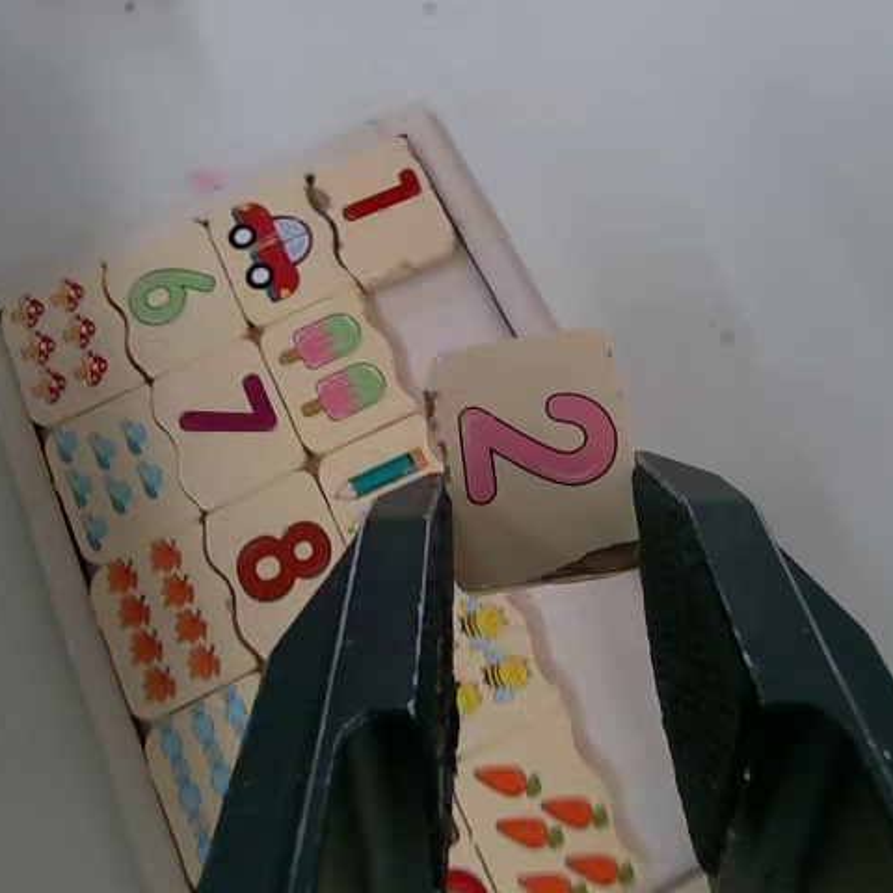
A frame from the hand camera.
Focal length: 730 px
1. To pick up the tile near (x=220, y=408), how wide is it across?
~26 mm
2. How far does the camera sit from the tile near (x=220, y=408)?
~169 mm
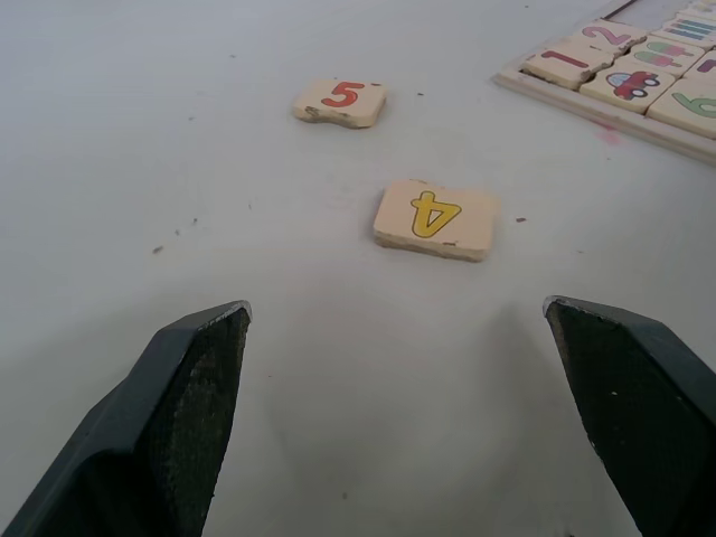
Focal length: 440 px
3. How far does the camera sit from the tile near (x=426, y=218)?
~133 mm
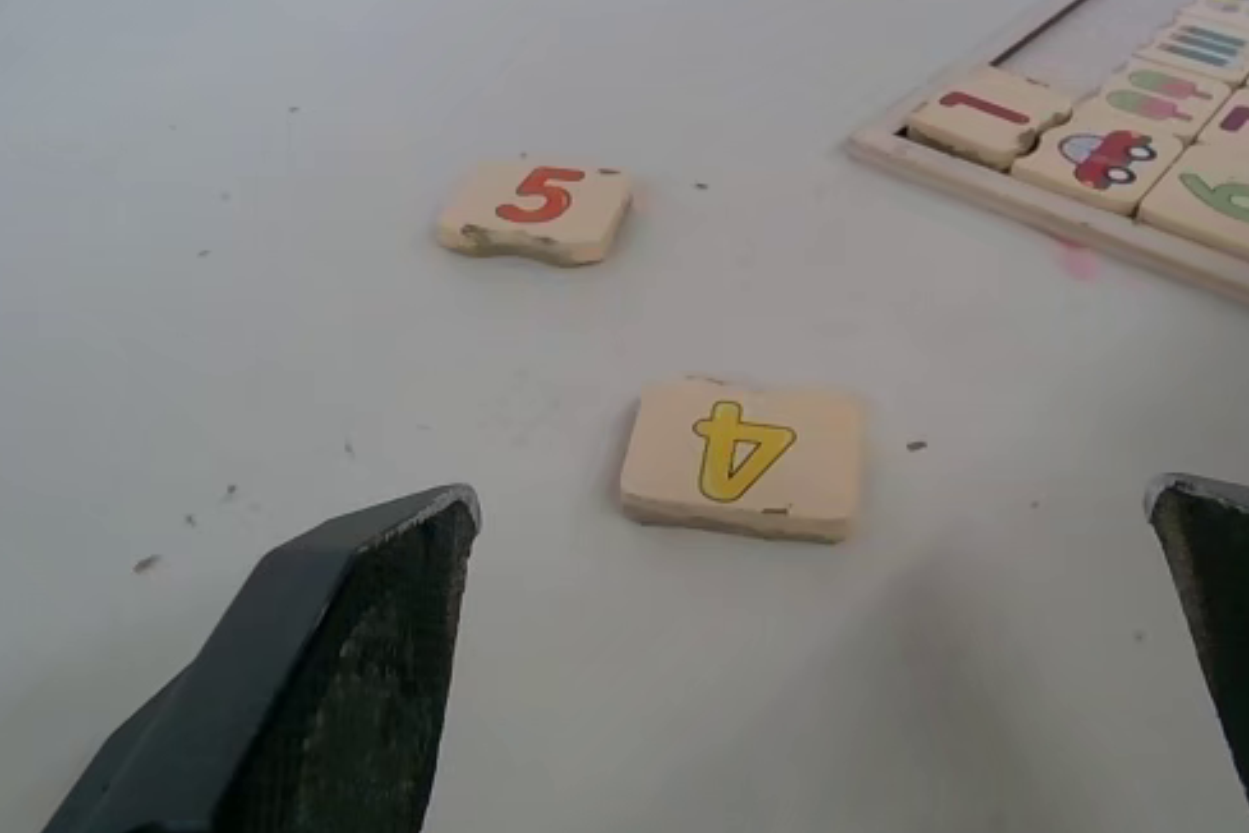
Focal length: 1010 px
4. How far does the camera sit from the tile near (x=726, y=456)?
~150 mm
